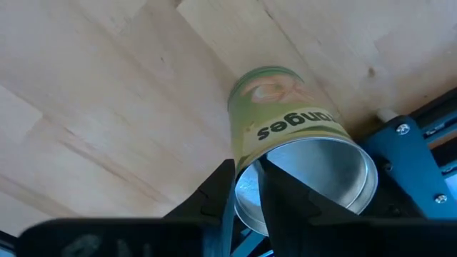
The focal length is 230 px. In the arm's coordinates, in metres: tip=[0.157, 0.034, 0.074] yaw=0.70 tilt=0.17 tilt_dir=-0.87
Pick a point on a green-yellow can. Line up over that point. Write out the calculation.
Green-yellow can: pixel (286, 122)
Spot straight below the gripper: (250, 165)
Offset right in the picture ~ 0.016 m
Offset up in the picture ~ 0.021 m
Picture right, in the arm's axes = (cos(yaw), sin(yaw)) = (cos(0.70), sin(0.70)) = (0.765, 0.644)
Picture up, in the arm's axes = (-sin(yaw), cos(yaw)) = (-0.644, 0.765)
Move = offset right * picture right + offset up * picture up = 0.016 * (0.765, 0.644) + 0.021 * (-0.644, 0.765) = (-0.001, 0.026) m
New position = tip + move = (0.157, 0.034) + (-0.001, 0.026) = (0.156, 0.060) m
Length of the move = sqrt((-0.001)**2 + 0.026**2) = 0.026 m
Lined up to begin with (within 0.02 m)? 0.026 >= 0.02, so no
